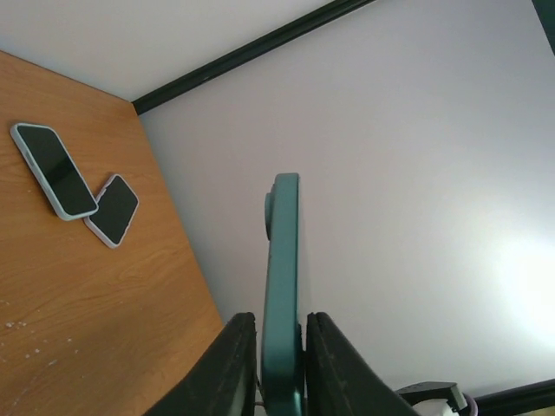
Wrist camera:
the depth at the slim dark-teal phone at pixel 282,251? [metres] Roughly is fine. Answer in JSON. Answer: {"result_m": 0.09}
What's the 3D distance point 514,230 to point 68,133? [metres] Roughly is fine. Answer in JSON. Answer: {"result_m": 0.95}
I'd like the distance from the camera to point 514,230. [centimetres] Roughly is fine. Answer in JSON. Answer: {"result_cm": 78}
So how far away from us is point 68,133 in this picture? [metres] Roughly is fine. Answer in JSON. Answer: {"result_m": 0.58}
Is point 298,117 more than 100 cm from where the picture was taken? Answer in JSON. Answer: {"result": false}
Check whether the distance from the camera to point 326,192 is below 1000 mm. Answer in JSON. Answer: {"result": true}
